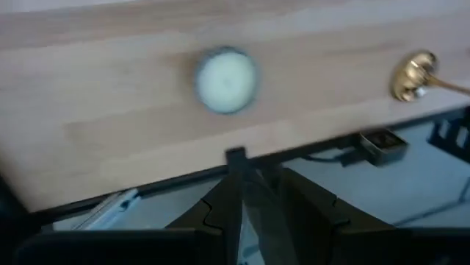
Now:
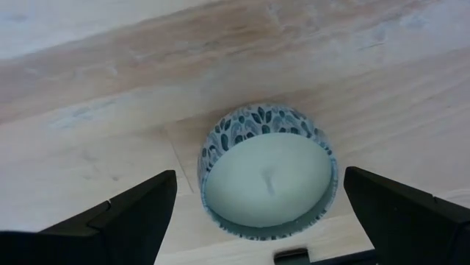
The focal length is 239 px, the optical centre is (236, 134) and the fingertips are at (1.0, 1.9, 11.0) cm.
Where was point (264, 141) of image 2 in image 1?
[229, 65]
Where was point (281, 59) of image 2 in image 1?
[234, 26]
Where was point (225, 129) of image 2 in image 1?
[211, 58]
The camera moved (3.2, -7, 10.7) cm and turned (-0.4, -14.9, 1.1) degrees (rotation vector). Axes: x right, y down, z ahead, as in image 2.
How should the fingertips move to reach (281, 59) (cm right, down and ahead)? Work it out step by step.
In image 1: (234, 26)
Lens distortion: small
Corrected for the turn = (234, 26) rotated by (0.4, 14.9, -1.1) degrees = (295, 20)
Parallax in y = 20 - 59 = -39 px
Pixels from centre = 20 - 134 = -114 px
Depth = (focal length × move down - pixels from centre × move ahead) / parallax = (239 × (-7) - (-114) × 10.7) / (-39) = (-1673 - (-1219.8)) / (-39) = -453.2 / (-39) = 11.6 cm
Right of the camera = (x - centre x) × depth / focal length = (281 - 236) × 11.6 / 239 = 2.2 cm
Down from the camera = (y - centre y) × depth / focal length = (59 - 134) × 11.6 / 239 = -3.6 cm
Offset = (right, down, depth) - fingertips = (2.2, -3.6, 11.6) - (1.0, 1.9, 11.0) = (1.2, -5.5, 0.6) cm
Would the fingertips close on that exact spot? no
